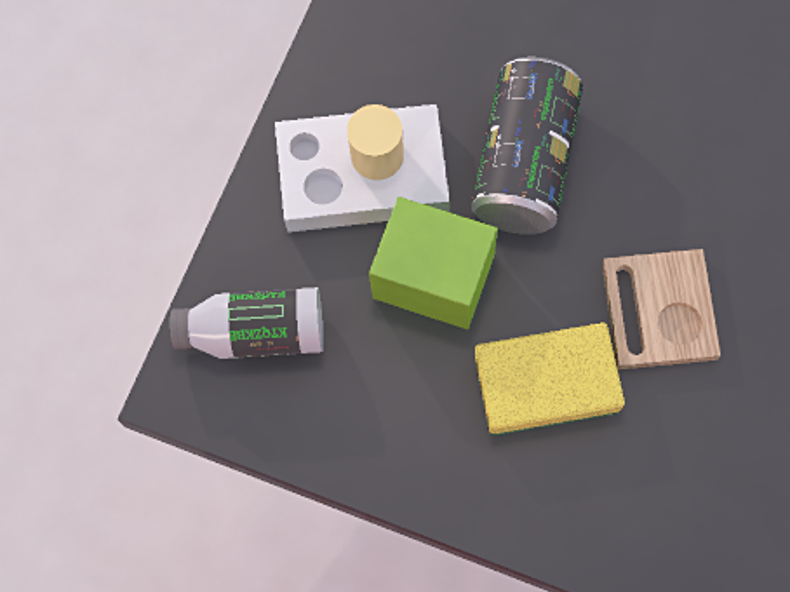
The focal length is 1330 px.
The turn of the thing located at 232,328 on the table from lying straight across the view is 3 degrees.
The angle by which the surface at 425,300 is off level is 89 degrees.
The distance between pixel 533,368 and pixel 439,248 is 4 inches.
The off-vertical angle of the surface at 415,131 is 90 degrees.
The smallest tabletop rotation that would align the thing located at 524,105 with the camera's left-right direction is 78 degrees.
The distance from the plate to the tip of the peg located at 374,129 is 2 inches.
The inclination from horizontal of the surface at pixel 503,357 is 0 degrees.
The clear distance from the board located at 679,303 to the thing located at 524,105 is 2 inches.
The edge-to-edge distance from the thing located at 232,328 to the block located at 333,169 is 2 inches.
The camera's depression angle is 72 degrees.
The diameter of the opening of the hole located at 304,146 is 1 inch.
